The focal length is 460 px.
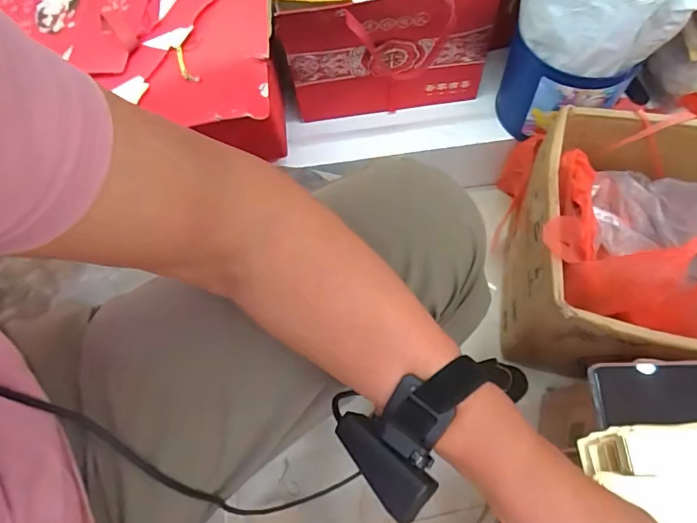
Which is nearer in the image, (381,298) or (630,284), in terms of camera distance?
(381,298)

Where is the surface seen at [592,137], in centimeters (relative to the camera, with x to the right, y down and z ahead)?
(37.2, -18.9, 65.5)

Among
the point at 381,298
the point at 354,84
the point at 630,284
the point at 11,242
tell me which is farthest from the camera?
the point at 354,84

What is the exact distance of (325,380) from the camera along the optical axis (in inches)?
15.32

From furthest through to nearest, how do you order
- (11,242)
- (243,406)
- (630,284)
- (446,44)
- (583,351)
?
(446,44), (583,351), (630,284), (243,406), (11,242)

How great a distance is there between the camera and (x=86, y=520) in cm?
34.4

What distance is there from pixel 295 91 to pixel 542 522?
687 millimetres

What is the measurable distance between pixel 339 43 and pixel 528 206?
0.368m

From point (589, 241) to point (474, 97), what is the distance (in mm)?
390

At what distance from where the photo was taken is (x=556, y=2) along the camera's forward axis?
0.542 metres

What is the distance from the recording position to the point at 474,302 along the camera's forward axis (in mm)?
570

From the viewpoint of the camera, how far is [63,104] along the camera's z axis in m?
0.189

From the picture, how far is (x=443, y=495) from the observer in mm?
711

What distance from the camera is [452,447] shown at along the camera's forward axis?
263 mm

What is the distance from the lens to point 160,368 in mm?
383

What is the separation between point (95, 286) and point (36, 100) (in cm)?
47.5

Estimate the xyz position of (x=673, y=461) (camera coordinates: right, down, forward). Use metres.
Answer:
(0.262, 0.160, 0.360)

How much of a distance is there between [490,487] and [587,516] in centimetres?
5.0

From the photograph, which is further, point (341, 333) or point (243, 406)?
point (243, 406)

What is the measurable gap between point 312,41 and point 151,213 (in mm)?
501

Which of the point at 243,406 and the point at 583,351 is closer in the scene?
the point at 243,406

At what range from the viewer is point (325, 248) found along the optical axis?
0.966ft

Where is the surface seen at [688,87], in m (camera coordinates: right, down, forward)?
(0.584, -0.299, 0.717)
